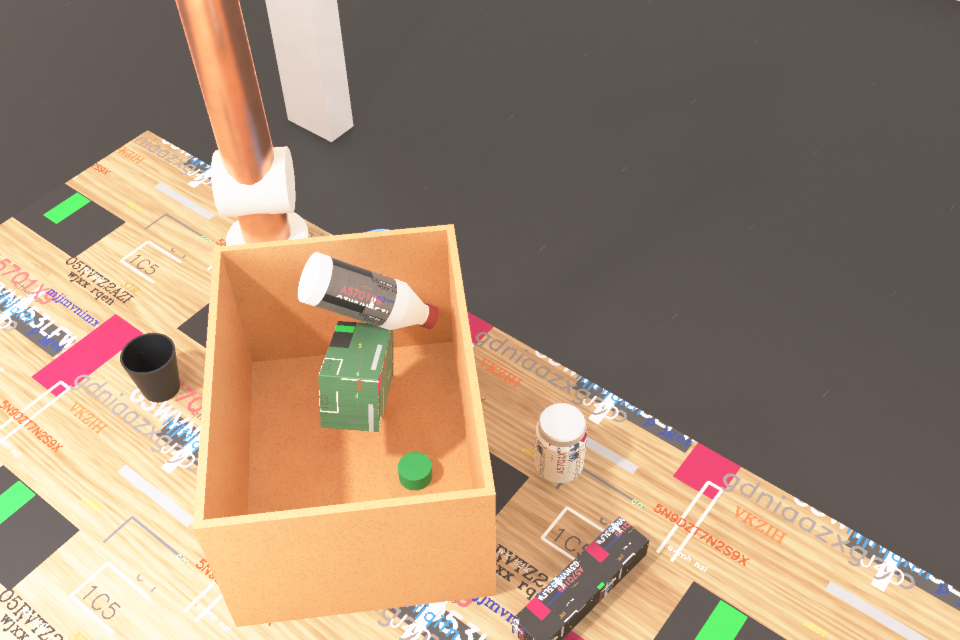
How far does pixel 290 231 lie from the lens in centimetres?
154.9

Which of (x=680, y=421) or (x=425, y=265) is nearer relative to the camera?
(x=425, y=265)

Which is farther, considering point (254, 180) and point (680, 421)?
point (680, 421)

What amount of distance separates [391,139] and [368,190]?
0.227 m

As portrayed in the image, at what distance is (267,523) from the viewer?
3.307ft

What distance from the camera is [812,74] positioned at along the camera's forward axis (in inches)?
123.02

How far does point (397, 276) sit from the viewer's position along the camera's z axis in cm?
132.9

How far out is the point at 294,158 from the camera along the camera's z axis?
2.890m

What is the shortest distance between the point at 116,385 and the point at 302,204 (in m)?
1.420

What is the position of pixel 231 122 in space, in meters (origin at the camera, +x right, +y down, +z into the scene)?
(-0.326, -0.259, 1.331)

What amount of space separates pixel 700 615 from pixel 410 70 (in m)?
2.340

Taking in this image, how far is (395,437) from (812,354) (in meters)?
1.384

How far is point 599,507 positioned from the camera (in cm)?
126.1

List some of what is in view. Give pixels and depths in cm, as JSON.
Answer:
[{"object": "cup", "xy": [149, 359], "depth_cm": 138.5}, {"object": "cylinder", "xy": [415, 471], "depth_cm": 126.9}]

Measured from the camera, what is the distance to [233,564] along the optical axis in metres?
1.059

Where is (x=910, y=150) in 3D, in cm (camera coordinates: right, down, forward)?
(121.9, -48.0, 287.7)

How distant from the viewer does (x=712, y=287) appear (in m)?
2.535

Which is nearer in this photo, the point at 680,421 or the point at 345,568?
the point at 345,568
